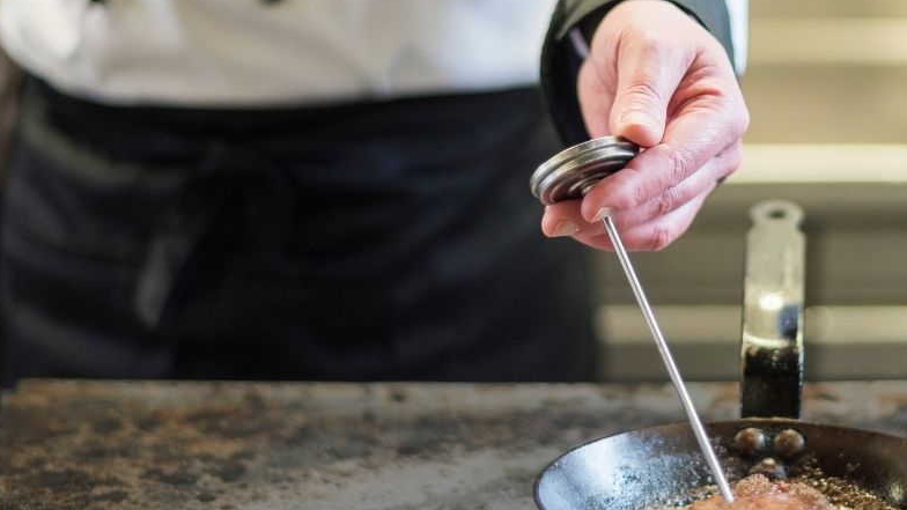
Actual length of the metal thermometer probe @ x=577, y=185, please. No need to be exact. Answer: Estimated 17 centimetres.
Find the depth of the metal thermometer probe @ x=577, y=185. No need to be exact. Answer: I'd estimate 107 centimetres.
